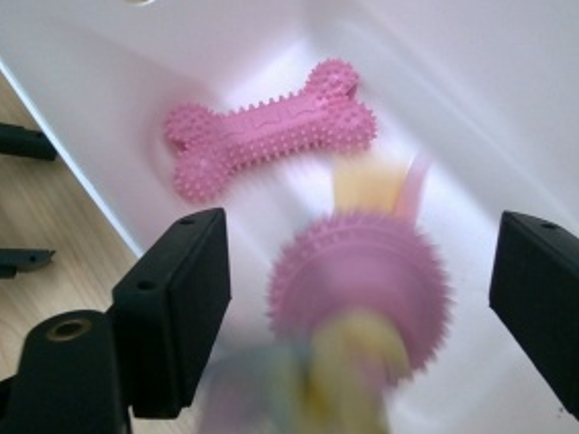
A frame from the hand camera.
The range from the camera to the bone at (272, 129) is 0.245 metres.
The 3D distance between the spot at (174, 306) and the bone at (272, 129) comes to 0.185 metres.
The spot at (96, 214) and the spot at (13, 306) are 0.070 metres apart.
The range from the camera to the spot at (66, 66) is 0.186 metres.
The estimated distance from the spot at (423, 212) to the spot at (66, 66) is 0.188 metres.
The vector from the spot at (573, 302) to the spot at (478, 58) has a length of 0.194 metres.
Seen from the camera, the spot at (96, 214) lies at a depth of 0.279 metres.
